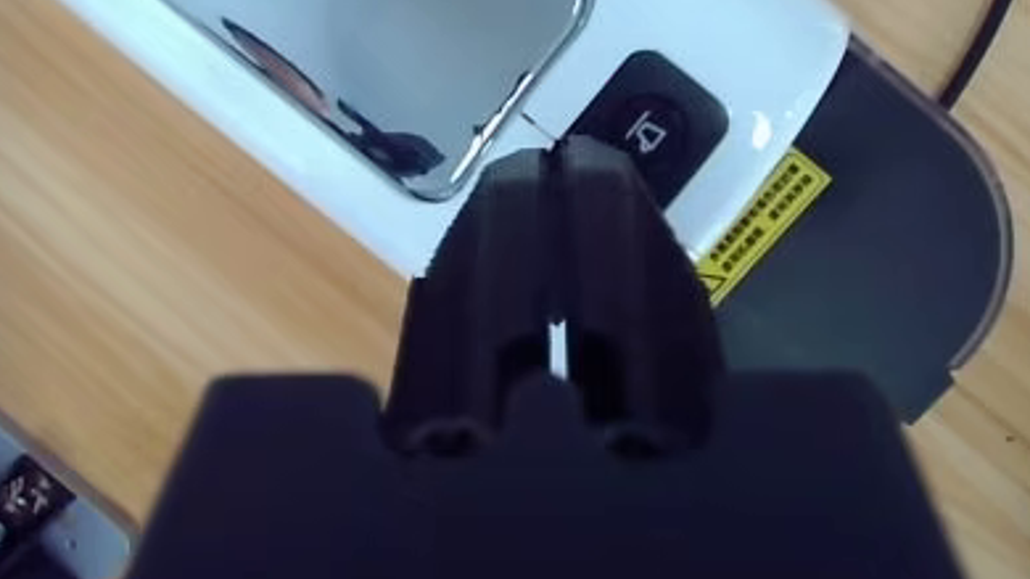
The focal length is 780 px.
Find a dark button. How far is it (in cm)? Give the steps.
Pixel: (653, 112)
Endpoints: (606, 87), (701, 163)
Size in the image = sqrt((701 - 606)^2 + (163 - 87)^2) = 122 px
True size ≈ 2.1 cm
Depth = focal length * true size / size in the image = 780 * 2.1 / 122 = 13.4 cm
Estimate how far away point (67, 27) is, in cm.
37.7
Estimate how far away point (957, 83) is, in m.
0.33
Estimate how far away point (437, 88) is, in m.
0.14
